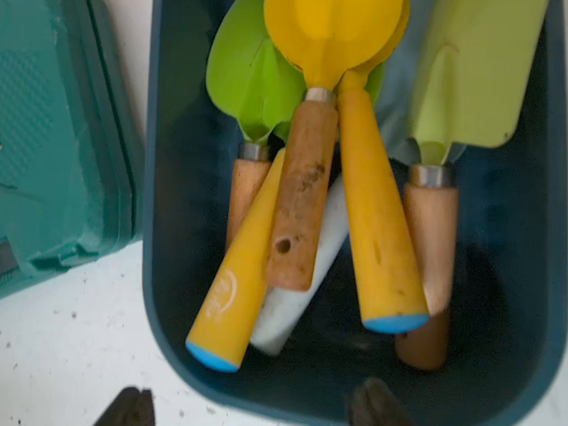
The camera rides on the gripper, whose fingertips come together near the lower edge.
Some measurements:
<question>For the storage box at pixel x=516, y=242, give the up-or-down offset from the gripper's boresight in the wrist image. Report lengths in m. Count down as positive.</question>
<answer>-0.003</answer>
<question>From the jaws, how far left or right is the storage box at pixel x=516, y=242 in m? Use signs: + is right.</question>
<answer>+0.108</answer>
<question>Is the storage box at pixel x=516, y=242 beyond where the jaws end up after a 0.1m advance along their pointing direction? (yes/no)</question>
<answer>No</answer>
